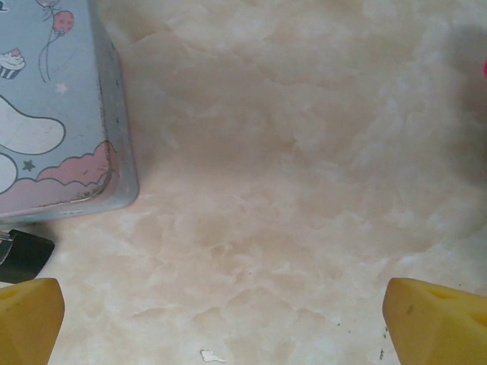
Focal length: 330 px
If an object at the centre and the blue cartoon tin at [31, 94] were listed from right to left, would the blue cartoon tin at [31, 94] be listed after or before the centre object?
(A) after
(B) before
Answer: (A)
If you stood beside the camera facing the same way as the lens, which side is the padlock at [21, 255] on, left or right?
(A) right
(B) left
Answer: (B)
